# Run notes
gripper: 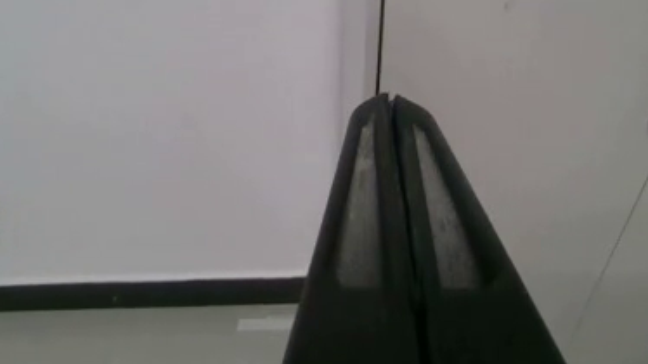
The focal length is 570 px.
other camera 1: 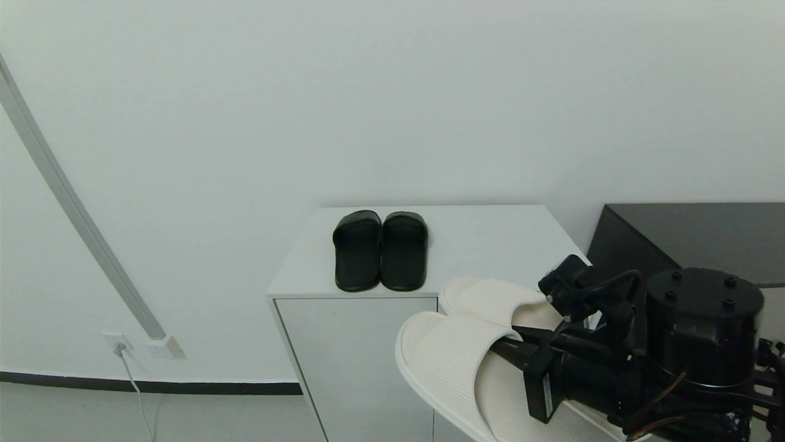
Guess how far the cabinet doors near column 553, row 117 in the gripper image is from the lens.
43.2 cm

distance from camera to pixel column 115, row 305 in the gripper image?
98.0 cm

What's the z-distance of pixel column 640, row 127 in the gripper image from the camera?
44.7 cm

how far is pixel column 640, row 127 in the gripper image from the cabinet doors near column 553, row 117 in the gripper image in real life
8.1 cm

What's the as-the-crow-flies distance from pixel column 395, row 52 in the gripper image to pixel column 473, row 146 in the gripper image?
11.4 cm

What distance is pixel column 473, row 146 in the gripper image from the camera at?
44.5 cm

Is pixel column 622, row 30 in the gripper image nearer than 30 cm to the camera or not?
Nope

